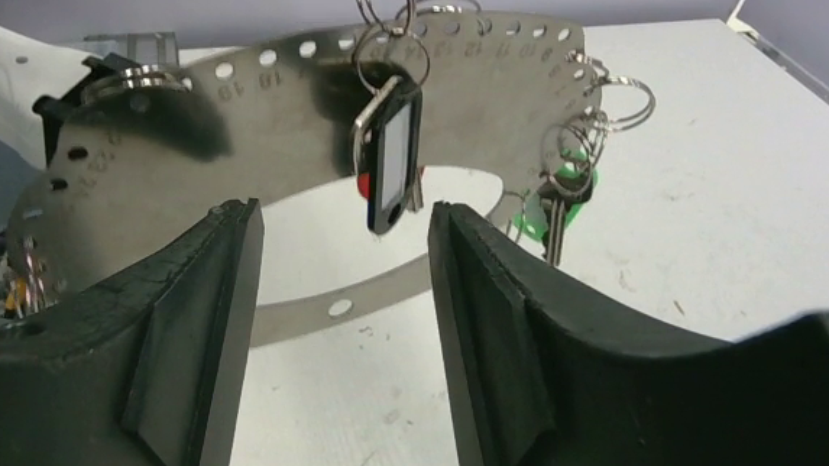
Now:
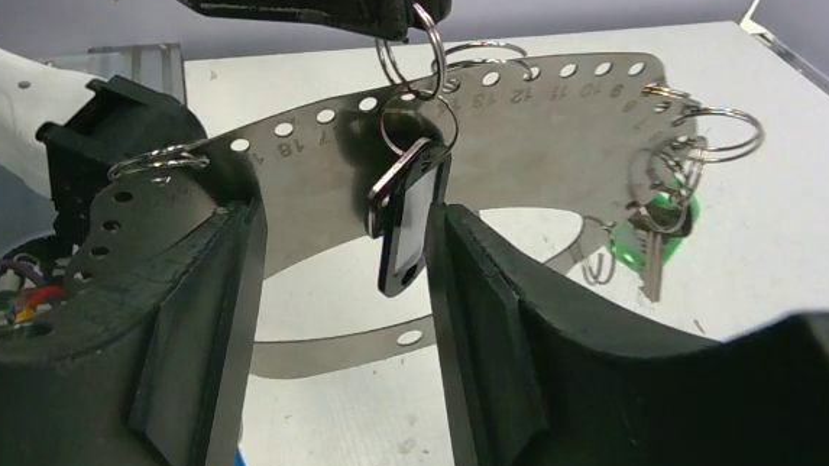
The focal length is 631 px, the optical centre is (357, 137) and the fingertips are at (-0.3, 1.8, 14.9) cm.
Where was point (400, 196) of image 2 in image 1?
[380, 132]
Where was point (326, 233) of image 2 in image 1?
[286, 180]
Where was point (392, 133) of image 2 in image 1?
[367, 73]
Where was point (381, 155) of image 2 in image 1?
[353, 98]
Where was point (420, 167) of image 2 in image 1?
[395, 103]
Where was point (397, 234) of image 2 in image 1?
[381, 172]
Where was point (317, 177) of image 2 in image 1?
[290, 116]
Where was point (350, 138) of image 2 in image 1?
[325, 78]
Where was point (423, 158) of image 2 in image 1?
[397, 94]
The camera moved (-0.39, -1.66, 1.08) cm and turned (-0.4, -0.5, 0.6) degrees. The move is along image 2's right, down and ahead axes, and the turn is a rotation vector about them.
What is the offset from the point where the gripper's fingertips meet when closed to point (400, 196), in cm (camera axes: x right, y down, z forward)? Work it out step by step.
In image 1: (380, 132)
Lens distortion: small
Corrected for the turn = (380, 132) rotated by (0.4, 0.5, -0.6) degrees = (385, 127)
Parallax in y = 127 - 196 = -69 px
Pixels from centre = 127 - 137 = -10 px
Depth = (focal length * move down - pixels from centre * move ahead) / parallax = (631 * (-1.66) - (-10) * 1.08) / (-69) = (-1047.46 - (-10.8)) / (-69) = -1036.66 / (-69) = 15.0 cm
Right of the camera = (x - centre x) * depth / focal length = (400 - 357) * 15.0 / 631 = 1.0 cm
Down from the camera = (y - centre y) * depth / focal length = (196 - 137) * 15.0 / 631 = 1.4 cm
From the fingertips = (right, down, depth) - fingertips = (1.0, 1.4, 15.0) - (-0.3, 1.8, 14.9) = (1.3, -0.4, 0.1) cm
Between the fingers? yes
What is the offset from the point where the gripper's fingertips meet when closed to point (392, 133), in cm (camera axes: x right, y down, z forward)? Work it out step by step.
In image 1: (367, 73)
Lens distortion: small
Corrected for the turn = (367, 73) rotated by (0.4, 0.5, -0.6) degrees = (372, 68)
Parallax in y = 68 - 133 = -65 px
Pixels from centre = 68 - 137 = -69 px
Depth = (focal length * move down - pixels from centre * move ahead) / parallax = (631 * (-1.66) - (-69) * 1.08) / (-65) = (-1047.46 - (-74.52)) / (-65) = -972.94 / (-65) = 15.0 cm
Right of the camera = (x - centre x) * depth / focal length = (392 - 357) * 15.0 / 631 = 0.8 cm
Down from the camera = (y - centre y) * depth / focal length = (133 - 137) * 15.0 / 631 = -0.1 cm
From the fingertips = (right, down, depth) - fingertips = (0.8, -0.1, 15.0) - (-0.3, 1.8, 14.9) = (1.1, -1.9, 0.1) cm
Between the fingers? no
